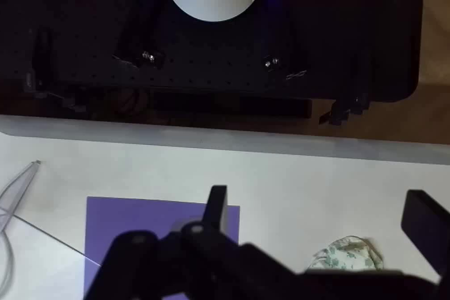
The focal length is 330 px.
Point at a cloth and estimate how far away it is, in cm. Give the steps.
Position in the image: (346, 255)
Edge pixels: (315, 253), (380, 253)
Size in pixels = 380 − 315 = 65 px
Physical size ≈ 11.2 cm
Distance = focal length × physical size / size in pixels = 330 × 11.2 / 65 = 56.9 cm
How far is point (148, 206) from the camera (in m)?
0.56
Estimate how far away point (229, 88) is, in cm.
55.6
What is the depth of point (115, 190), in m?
0.55
